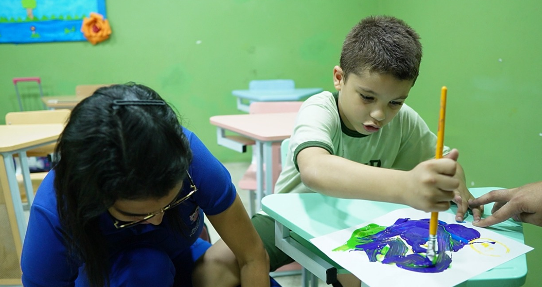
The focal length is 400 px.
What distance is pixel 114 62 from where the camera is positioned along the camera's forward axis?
3566 millimetres

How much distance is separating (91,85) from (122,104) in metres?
3.14

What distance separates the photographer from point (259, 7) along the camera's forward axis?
141 inches

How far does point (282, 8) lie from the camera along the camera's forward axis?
11.8 feet

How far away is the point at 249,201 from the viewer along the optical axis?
216cm

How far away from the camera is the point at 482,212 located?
89 cm

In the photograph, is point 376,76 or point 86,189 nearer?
point 86,189

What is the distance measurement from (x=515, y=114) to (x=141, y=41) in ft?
9.71

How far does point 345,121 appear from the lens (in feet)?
3.70

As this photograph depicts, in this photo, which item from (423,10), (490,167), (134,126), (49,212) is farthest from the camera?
(423,10)

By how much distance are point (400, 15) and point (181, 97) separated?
2000 mm

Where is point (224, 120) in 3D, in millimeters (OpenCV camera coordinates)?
(-236, -117, 2056)

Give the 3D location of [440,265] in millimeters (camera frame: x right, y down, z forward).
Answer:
(281, 201, 664)

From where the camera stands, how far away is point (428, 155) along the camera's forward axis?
1225 millimetres

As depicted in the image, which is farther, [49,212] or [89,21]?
[89,21]

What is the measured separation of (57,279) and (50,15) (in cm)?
322

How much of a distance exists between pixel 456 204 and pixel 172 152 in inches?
25.8

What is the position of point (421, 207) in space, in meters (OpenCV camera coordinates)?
(0.24, 0.10, 0.64)

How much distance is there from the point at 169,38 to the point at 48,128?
182 cm

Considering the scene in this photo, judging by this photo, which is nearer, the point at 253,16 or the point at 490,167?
the point at 490,167

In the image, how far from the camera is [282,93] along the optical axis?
10.2 ft

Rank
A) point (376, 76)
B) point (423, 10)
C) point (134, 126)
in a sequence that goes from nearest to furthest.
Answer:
point (134, 126) → point (376, 76) → point (423, 10)

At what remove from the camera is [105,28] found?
11.2 ft
